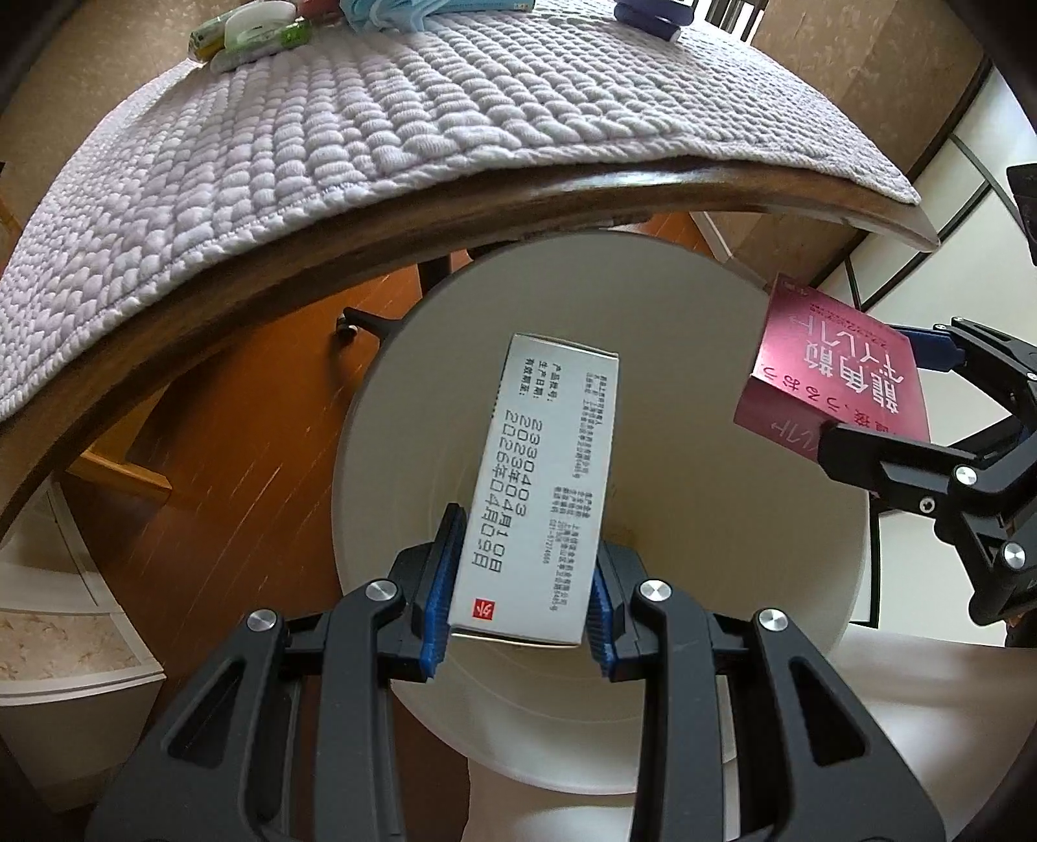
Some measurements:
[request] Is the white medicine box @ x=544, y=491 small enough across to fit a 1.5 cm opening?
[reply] no
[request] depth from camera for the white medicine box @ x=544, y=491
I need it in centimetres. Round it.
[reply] That's 9 cm.
